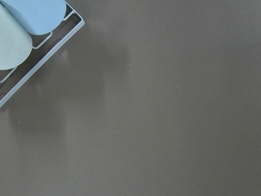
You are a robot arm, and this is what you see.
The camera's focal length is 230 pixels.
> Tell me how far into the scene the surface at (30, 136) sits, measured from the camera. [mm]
407
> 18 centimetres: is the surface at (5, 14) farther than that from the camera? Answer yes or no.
Yes
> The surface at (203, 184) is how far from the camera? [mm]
370
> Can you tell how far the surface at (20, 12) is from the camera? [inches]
11.9
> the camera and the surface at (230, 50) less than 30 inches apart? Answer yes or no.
Yes
